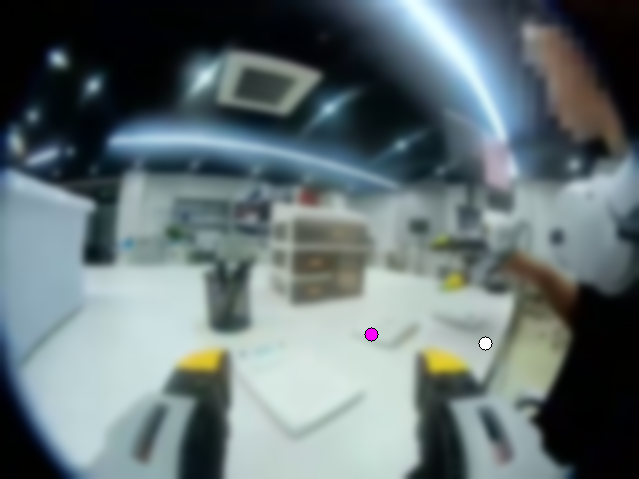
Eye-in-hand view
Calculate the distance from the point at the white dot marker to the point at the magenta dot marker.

~215 mm

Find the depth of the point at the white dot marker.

~262 mm

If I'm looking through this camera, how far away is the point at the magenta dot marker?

~324 mm

